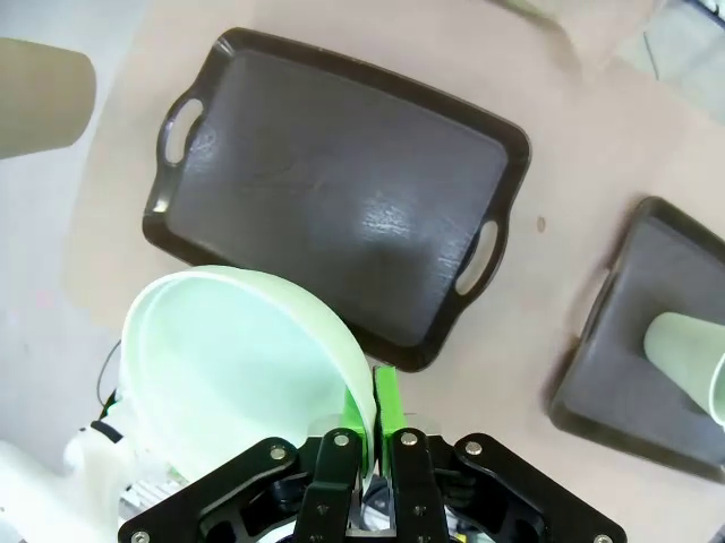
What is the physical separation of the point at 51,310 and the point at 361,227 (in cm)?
183.8

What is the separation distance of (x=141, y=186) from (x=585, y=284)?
563 millimetres

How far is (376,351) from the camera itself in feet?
1.451

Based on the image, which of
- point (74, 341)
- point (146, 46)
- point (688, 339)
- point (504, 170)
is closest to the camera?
point (688, 339)

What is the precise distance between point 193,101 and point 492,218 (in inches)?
14.76

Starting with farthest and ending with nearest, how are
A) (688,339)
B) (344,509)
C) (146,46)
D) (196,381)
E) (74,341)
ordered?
(74,341)
(146,46)
(688,339)
(196,381)
(344,509)

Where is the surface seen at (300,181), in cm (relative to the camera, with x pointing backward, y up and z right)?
(-44.9, 10.9, -7.1)

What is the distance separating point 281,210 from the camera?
0.457m

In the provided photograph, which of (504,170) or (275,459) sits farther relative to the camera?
(504,170)

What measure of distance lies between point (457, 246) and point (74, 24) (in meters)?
2.232

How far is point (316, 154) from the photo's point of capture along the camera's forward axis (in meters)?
0.442

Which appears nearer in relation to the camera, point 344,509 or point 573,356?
point 344,509

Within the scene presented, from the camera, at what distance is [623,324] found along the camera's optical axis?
16.15 inches

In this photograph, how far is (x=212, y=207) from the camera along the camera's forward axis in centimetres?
47.0

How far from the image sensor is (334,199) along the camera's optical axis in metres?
0.445

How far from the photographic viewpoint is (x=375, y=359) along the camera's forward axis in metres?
0.438

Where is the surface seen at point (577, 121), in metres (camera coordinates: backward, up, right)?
(-0.395, 0.176, 0.237)

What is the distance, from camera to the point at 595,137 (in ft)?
1.291

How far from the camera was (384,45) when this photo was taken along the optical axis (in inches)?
16.41

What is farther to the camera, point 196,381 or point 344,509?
point 196,381

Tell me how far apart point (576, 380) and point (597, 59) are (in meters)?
0.379

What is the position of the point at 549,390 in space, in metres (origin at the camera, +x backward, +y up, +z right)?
(-0.439, -0.130, 0.217)

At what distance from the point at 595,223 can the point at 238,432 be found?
1.356ft
